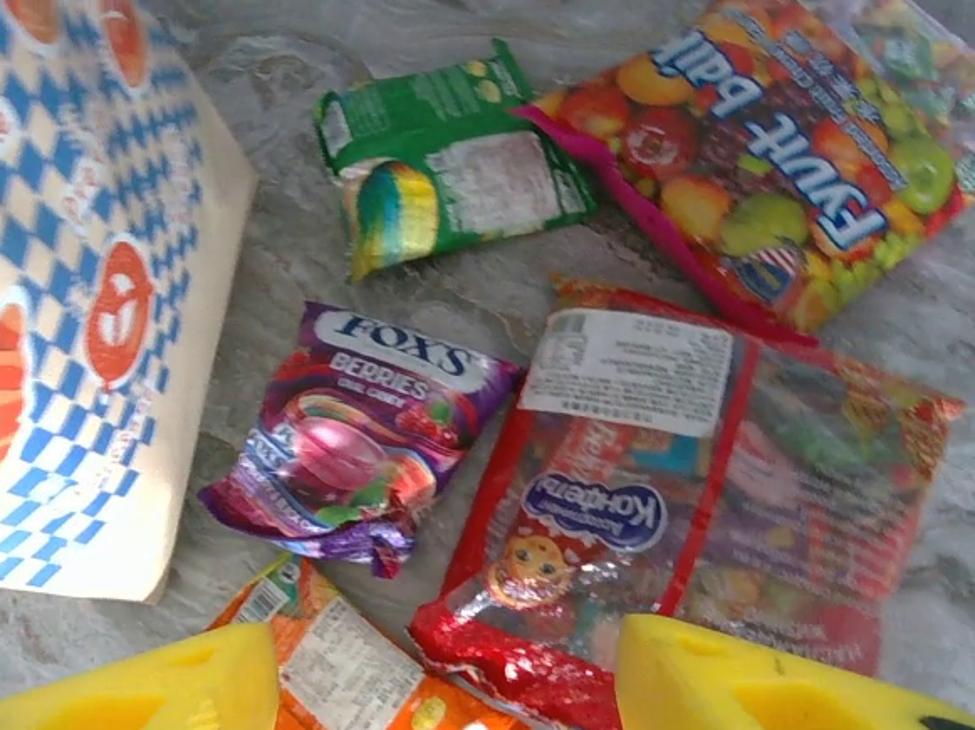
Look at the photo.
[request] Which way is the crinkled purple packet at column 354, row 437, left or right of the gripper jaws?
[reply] left
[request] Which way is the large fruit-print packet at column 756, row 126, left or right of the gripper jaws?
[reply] right
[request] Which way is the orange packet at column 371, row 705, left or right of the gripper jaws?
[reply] left
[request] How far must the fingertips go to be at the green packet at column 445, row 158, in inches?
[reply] 13.6
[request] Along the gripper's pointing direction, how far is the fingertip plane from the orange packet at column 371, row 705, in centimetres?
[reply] 14.4
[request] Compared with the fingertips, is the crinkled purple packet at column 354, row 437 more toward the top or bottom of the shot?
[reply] Top
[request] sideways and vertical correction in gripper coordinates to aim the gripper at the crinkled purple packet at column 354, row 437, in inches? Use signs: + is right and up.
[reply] -1.7, -3.3
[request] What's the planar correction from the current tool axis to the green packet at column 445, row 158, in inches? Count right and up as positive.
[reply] 0.1, 1.5
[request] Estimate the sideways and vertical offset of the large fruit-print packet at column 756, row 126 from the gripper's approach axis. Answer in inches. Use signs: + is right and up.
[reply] 6.7, 2.3
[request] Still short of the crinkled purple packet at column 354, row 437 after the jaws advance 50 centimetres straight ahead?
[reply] No
